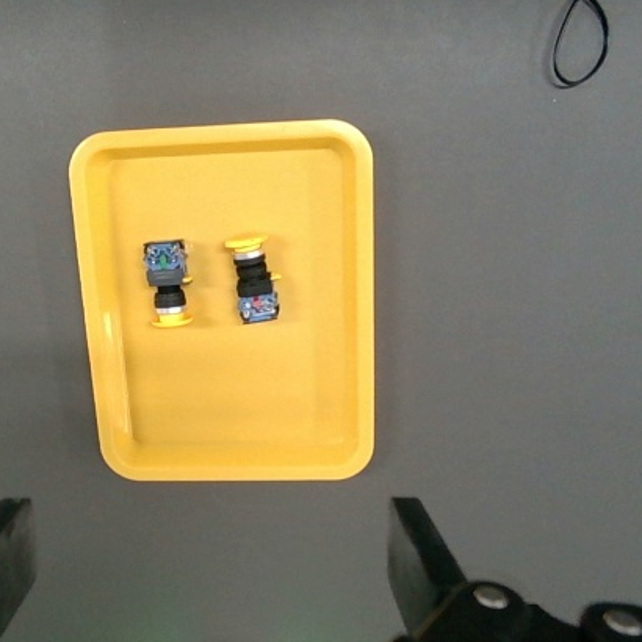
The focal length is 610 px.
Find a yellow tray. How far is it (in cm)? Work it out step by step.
Position in the image: (215, 398)
Endpoints: (220, 125), (225, 478)
Apparent size = √((225 − 220)² + (478 − 125)²) = 353 px
Physical size ≈ 33.5 cm
Depth = focal length × physical size ÷ apparent size = 610 × 33.5 ÷ 353 = 57.9 cm
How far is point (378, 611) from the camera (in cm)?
64.7
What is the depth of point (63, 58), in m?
0.55
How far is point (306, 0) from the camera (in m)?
0.52
